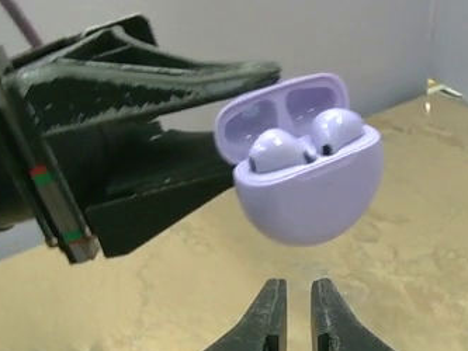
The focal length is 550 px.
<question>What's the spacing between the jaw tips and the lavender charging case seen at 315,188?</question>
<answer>About 3.3 centimeters.</answer>
